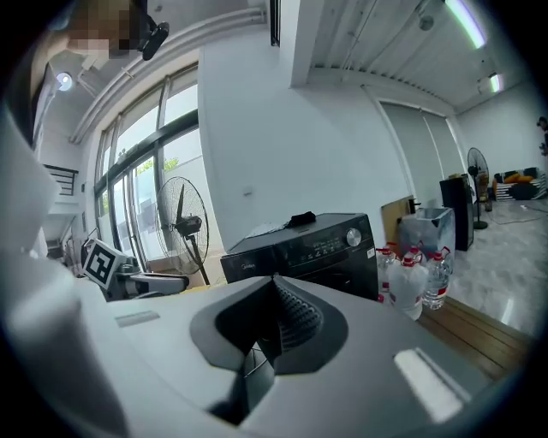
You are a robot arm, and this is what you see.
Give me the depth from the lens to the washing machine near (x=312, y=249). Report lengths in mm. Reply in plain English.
Along the camera's viewing axis, the washing machine near (x=312, y=249) is 427 mm out.

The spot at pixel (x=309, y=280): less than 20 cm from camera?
No

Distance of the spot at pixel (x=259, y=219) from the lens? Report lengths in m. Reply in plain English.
Looking through the camera, the spot at pixel (x=259, y=219) is about 1.224 m away.

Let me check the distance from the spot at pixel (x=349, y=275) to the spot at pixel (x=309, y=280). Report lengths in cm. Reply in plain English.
The real-world distance between the spot at pixel (x=349, y=275) and the spot at pixel (x=309, y=280) is approximately 16.2 cm.

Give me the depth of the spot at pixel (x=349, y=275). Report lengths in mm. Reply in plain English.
Relative to the camera, the spot at pixel (x=349, y=275) sits at a depth of 428 mm.

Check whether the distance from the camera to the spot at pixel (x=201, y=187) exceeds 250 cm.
No

